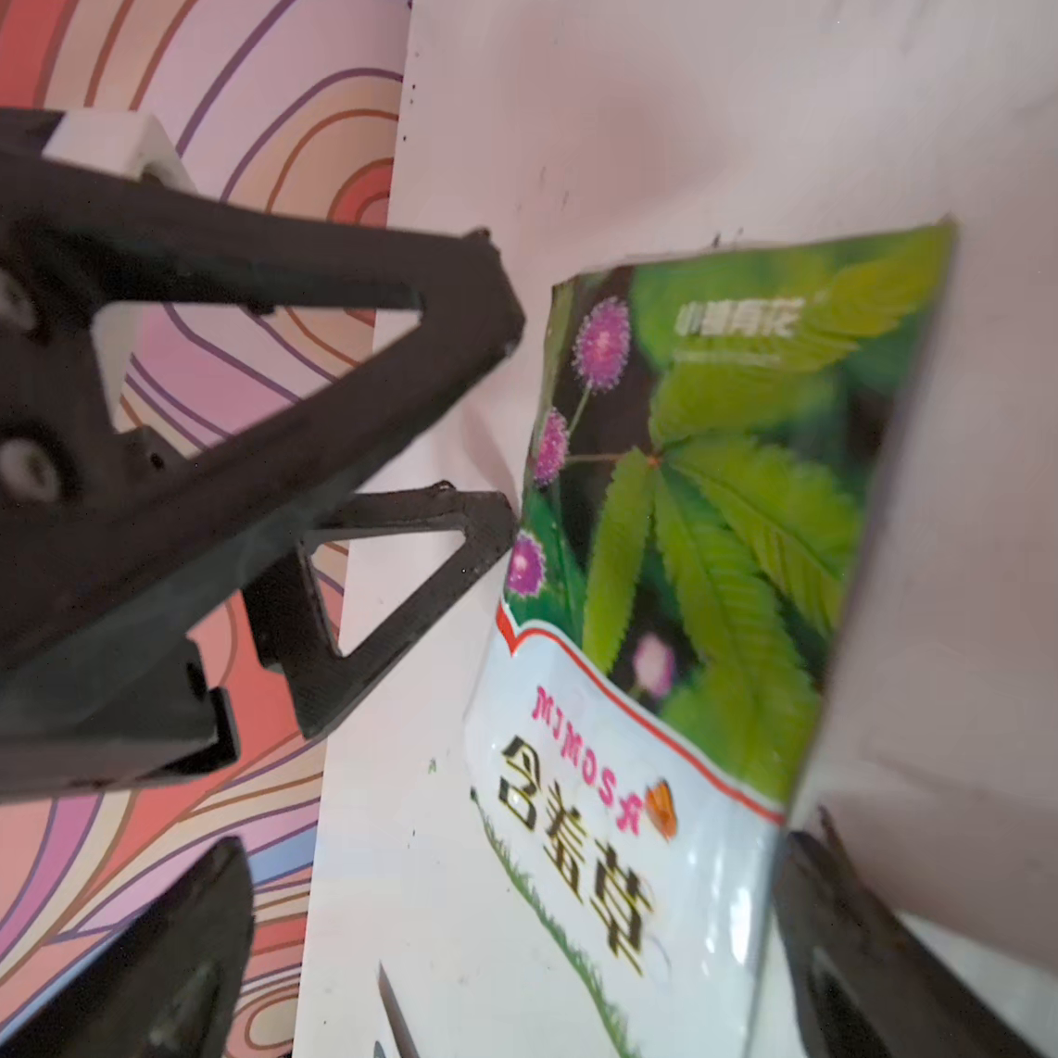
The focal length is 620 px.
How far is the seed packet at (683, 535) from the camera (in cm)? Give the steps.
Real span ≈ 15.4 cm
Edges: (573, 968), (757, 248)
Span in the image = √((757 - 573)² + (968 - 248)²) = 743 px
Depth = focal length × real span / span in the image = 620 × 15.4 / 743 = 12.9 cm
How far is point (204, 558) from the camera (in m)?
0.076
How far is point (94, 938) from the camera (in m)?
0.390
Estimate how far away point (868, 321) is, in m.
0.095
